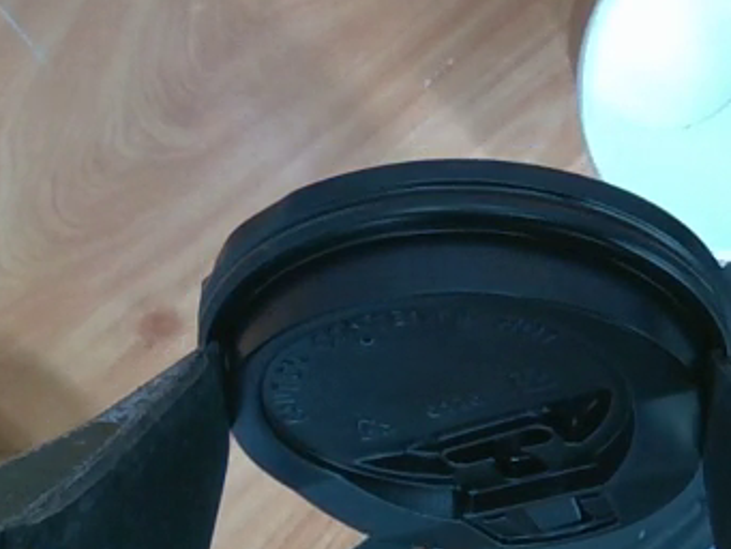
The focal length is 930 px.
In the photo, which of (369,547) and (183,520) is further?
(369,547)

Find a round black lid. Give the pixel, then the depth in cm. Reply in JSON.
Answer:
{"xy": [464, 359], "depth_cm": 13.3}

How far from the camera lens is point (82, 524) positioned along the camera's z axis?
0.294ft

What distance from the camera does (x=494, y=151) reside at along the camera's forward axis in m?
0.306

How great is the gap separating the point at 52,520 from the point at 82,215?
0.815ft

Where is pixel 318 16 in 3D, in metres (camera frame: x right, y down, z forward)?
(-0.014, -0.081, 0.292)

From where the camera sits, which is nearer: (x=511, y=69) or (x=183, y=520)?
(x=183, y=520)

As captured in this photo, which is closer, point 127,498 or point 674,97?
point 127,498

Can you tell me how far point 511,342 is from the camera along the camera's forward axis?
12.9 cm

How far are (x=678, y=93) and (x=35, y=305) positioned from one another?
0.229m

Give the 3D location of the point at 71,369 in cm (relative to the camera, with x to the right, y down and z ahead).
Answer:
(-10.3, 3.4, 34.3)

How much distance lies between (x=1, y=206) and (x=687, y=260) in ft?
0.835

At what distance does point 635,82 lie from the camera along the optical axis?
0.955 feet

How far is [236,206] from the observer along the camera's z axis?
1.042 feet

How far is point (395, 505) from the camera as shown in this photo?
0.534ft

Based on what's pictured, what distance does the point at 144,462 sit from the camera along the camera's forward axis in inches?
4.15

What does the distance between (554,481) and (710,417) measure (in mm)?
32

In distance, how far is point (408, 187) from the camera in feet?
0.406
